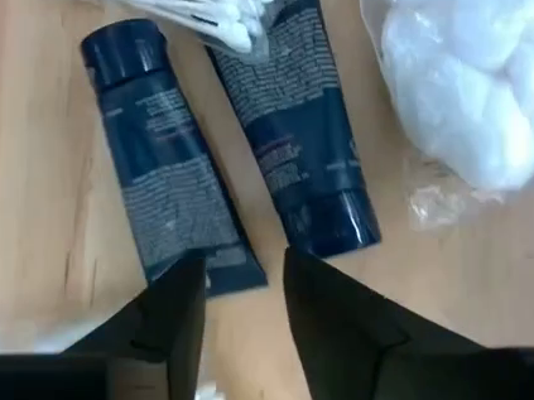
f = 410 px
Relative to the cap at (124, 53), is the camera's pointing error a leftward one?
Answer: no
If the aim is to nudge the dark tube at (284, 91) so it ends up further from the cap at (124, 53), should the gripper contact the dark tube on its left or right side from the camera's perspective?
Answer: left
